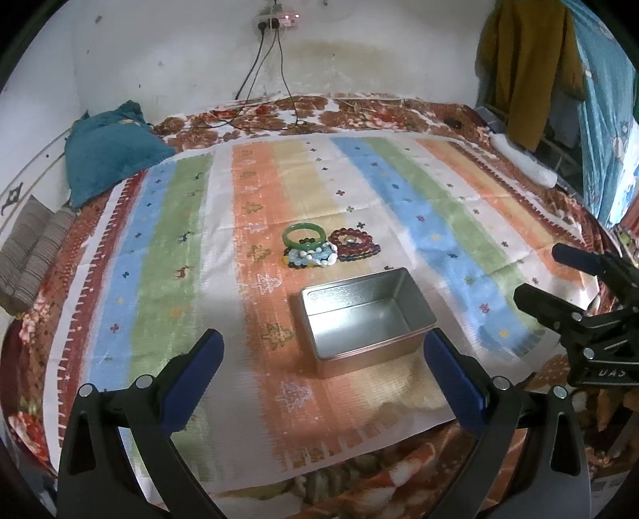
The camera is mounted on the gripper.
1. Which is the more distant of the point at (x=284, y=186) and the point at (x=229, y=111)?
the point at (x=229, y=111)
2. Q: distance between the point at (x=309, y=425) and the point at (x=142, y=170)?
32.4 inches
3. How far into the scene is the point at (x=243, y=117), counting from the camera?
31.9 inches
